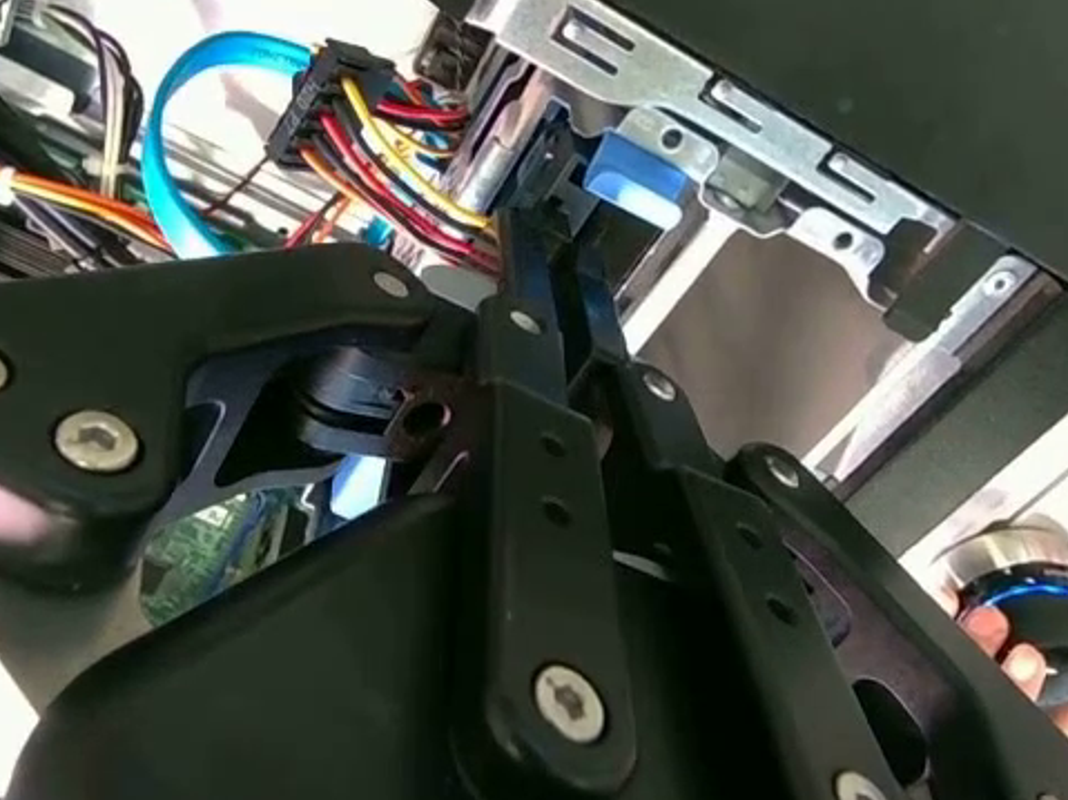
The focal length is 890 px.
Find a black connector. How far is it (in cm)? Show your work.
Pixel: (337, 63)
Edges: (269, 155), (372, 53)
Span in pixels = √((372 - 269)² + (155 - 53)²) = 145 px
Physical span ≈ 2.6 cm
Depth = focal length × physical span / span in pixels = 890 × 2.6 / 145 = 16.0 cm
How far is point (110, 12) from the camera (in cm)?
29.1
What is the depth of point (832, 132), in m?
0.125
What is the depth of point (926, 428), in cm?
15.3
